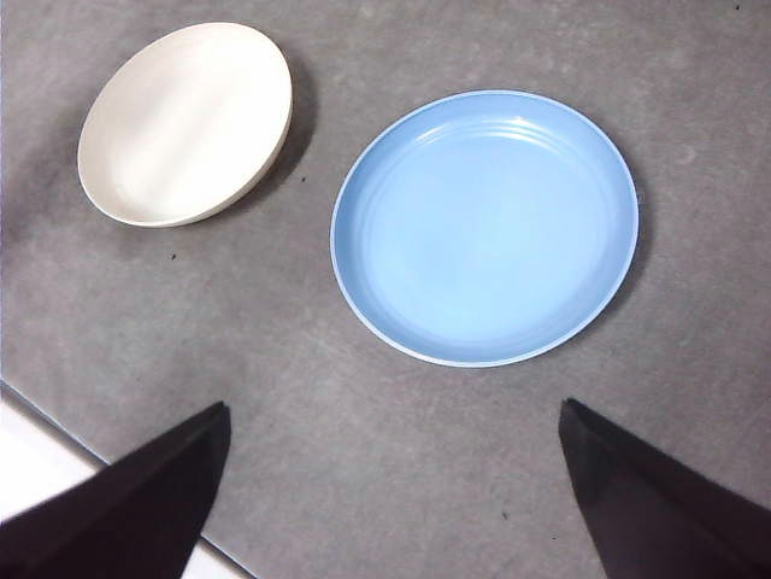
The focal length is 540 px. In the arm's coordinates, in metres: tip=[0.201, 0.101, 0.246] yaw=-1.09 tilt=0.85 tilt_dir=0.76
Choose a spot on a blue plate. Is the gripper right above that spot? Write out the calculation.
Blue plate: pixel (483, 234)
Going straight down, the gripper lands at: (507, 493)
Offset right in the image ≈ -0.001 m
Offset up in the image ≈ 0.166 m
Image right, in the arm's axes = (cos(yaw), sin(yaw)) = (cos(-1.09), sin(-1.09)) = (0.462, -0.887)
Image up, in the arm's axes = (-sin(yaw), cos(yaw)) = (0.887, 0.462)
Move = offset right · image right + offset up · image up = -0.001 · (0.462, -0.887) + 0.166 · (0.887, 0.462) = (0.147, 0.078) m
New position = tip + move = (0.201, 0.101) + (0.147, 0.078) = (0.348, 0.179) m
Length of the move = √(0.147² + 0.078²) = 0.166 m
Lined up (within 0.02 m)? 0.166 ≥ 0.02, so no
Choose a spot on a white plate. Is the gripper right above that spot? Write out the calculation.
White plate: pixel (186, 127)
Going straight down, the gripper lands at: (507, 493)
Offset right in the image ≈ -0.252 m
Offset up in the image ≈ 0.304 m
Image right, in the arm's axes = (cos(yaw), sin(yaw)) = (cos(-1.09), sin(-1.09)) = (0.462, -0.887)
Image up, in the arm's axes = (-sin(yaw), cos(yaw)) = (0.887, 0.462)
Move = offset right · image right + offset up · image up = -0.252 · (0.462, -0.887) + 0.304 · (0.887, 0.462) = (0.153, 0.364) m
New position = tip + move = (0.201, 0.101) + (0.153, 0.364) = (0.354, 0.465) m
Length of the move = √(0.153² + 0.364²) = 0.395 m
Lined up (within 0.02 m)? 0.395 ≥ 0.02, so no
